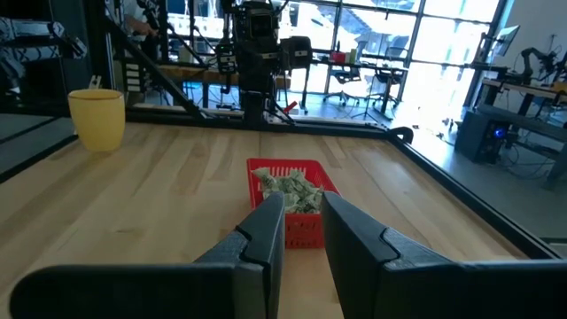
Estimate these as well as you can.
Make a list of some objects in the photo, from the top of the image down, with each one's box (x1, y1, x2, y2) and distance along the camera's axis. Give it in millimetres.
computer monitor: [493, 26, 520, 57]; 3346 mm
office chair: [365, 36, 409, 107]; 4337 mm
office chair: [322, 41, 368, 106]; 4052 mm
desk: [312, 59, 408, 118]; 4245 mm
desk: [478, 79, 567, 189]; 2576 mm
yellow cup: [68, 89, 125, 152]; 494 mm
black computer tower: [455, 111, 510, 164]; 2995 mm
desk: [0, 123, 525, 319]; 424 mm
red plastic basket: [247, 159, 339, 248]; 325 mm
green crumpled cloth: [252, 167, 323, 214]; 365 mm

